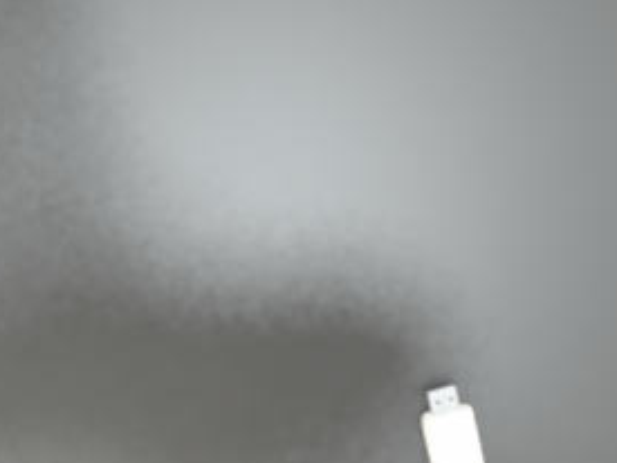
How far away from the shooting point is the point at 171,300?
265mm

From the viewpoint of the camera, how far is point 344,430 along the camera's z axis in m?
0.277

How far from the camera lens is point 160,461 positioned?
10.66 inches

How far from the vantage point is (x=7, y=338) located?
10.23 inches

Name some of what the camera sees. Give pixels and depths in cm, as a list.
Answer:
- plug (454, 446): 27.6 cm
